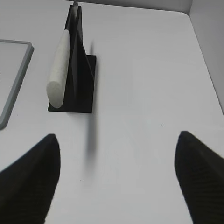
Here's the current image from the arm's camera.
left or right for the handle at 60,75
Left.
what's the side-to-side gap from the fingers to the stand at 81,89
Left: 0.068 meters.
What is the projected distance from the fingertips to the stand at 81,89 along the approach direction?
0.314 meters.
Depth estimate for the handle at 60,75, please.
0.266 meters.
